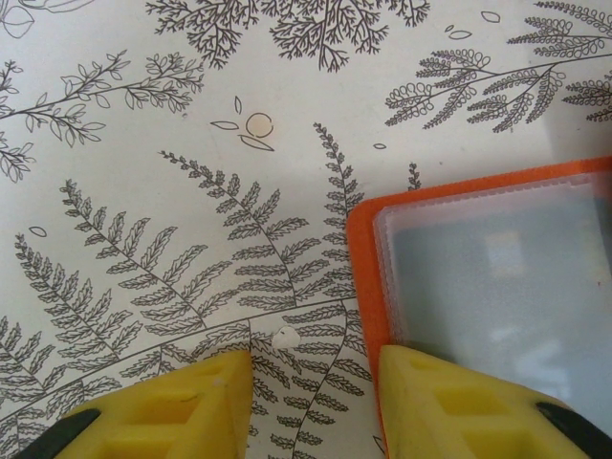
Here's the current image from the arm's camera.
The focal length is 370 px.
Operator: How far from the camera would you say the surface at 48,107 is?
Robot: 4.2 inches
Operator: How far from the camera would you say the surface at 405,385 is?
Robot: 2.8 inches
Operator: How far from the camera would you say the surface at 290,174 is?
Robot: 4.0 inches
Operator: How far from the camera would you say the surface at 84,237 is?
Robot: 4.0 inches
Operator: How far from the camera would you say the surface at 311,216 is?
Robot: 4.0 inches
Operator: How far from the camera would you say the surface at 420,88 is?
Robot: 4.1 inches
